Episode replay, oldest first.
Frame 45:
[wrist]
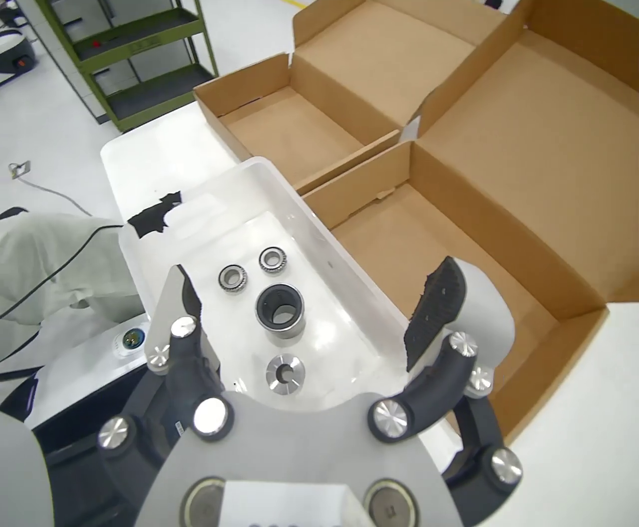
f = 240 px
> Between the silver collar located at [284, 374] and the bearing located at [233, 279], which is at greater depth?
For the silver collar located at [284, 374] versus the bearing located at [233, 279], the deeper object is the bearing.
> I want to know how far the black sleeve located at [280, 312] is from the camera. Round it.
Along the camera's viewing axis, the black sleeve located at [280, 312] is 0.30 m out.
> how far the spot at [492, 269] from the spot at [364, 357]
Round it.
The straight-line distance between the spot at [492, 269] and the spot at [364, 357] is 0.22 m.
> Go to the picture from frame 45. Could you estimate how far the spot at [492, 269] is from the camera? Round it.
Along the camera's viewing axis, the spot at [492, 269] is 0.32 m out.
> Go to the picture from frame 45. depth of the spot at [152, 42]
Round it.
In camera coordinates, the spot at [152, 42] has a depth of 1.03 m.
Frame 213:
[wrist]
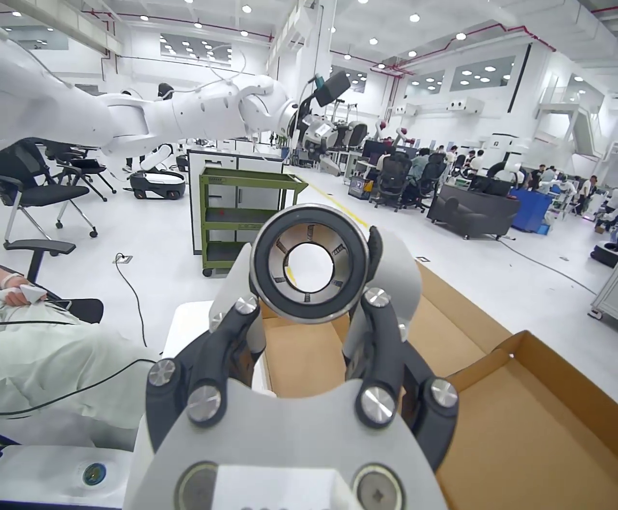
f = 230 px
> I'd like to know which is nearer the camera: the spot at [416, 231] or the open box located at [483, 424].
Of the spot at [416, 231] and the open box located at [483, 424], the shallower in depth is the open box located at [483, 424].
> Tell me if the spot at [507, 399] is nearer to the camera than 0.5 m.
Yes.
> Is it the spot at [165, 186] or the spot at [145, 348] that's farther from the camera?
Between the spot at [165, 186] and the spot at [145, 348], the more distant from the lens is the spot at [165, 186].
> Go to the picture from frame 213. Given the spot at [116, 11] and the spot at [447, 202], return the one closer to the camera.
Comparing how far the spot at [116, 11] and the spot at [447, 202] are from the camera, the nearer is the spot at [447, 202].
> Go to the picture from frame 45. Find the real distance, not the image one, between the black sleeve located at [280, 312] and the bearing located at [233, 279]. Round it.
From the black sleeve located at [280, 312] to the bearing located at [233, 279] it is 0.08 m.
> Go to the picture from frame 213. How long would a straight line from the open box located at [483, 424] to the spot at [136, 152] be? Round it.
The actual distance between the open box located at [483, 424] and the spot at [136, 152] is close to 0.77 m.
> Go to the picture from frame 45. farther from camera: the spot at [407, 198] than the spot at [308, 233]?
Yes.
